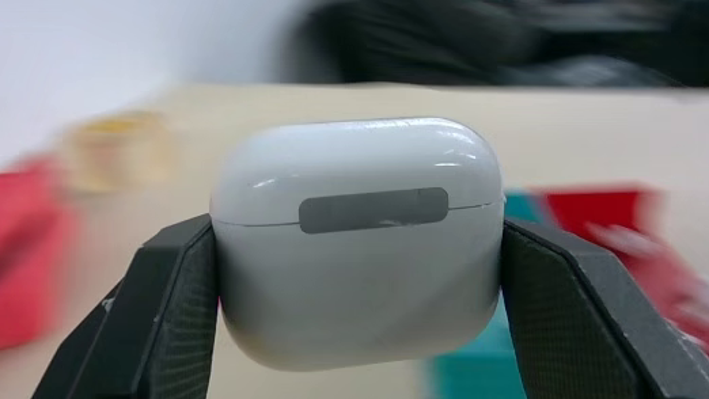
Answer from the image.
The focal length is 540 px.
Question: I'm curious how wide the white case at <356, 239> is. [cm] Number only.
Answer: 4.9

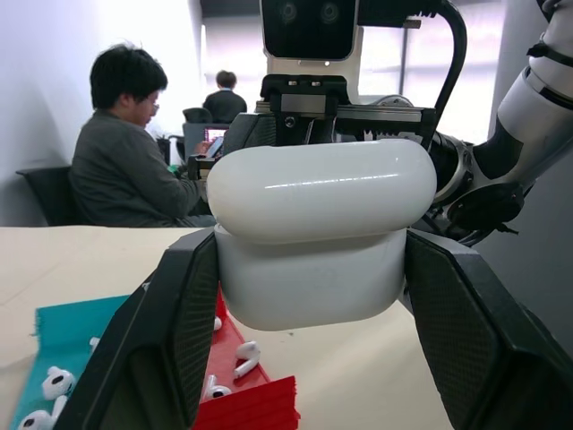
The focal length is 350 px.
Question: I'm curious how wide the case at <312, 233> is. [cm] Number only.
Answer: 4.9

